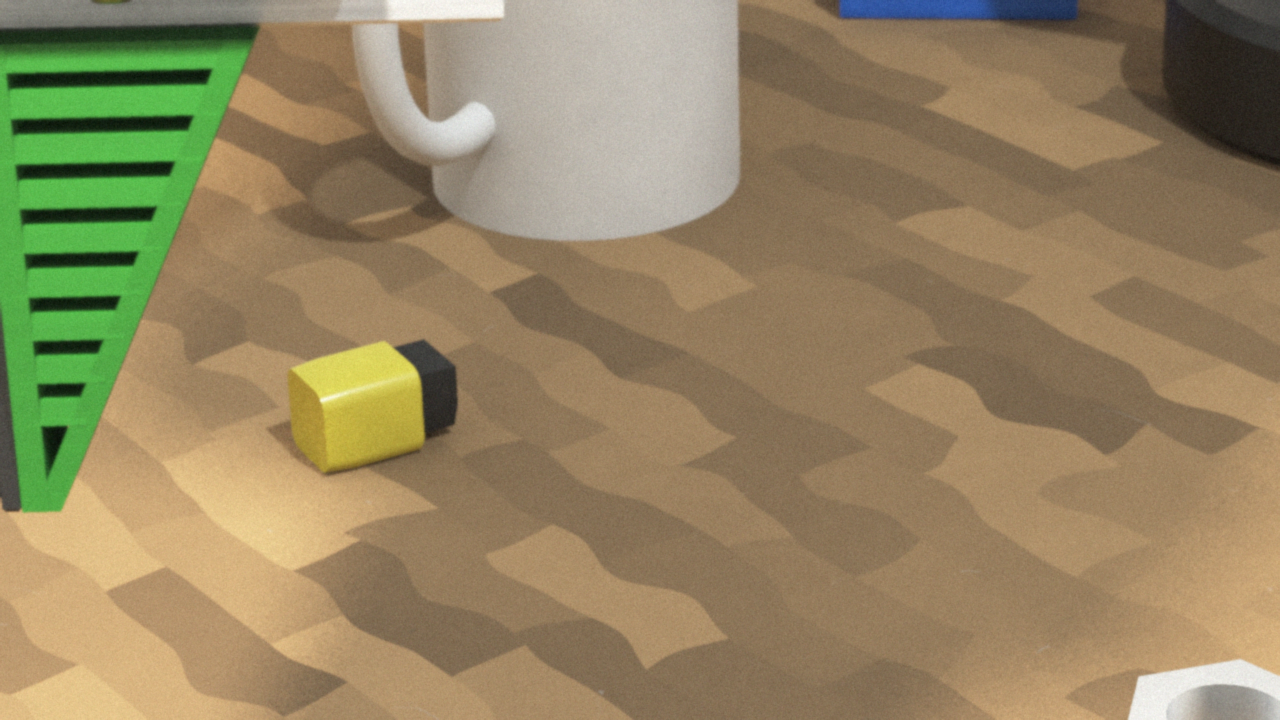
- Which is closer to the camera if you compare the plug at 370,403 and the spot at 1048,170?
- the plug at 370,403
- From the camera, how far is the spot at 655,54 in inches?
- 28.4 inches
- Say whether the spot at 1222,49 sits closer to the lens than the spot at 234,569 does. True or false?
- false
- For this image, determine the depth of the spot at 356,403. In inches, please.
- 24.9 inches
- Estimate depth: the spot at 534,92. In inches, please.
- 28.4 inches
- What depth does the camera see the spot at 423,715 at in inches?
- 22.0 inches
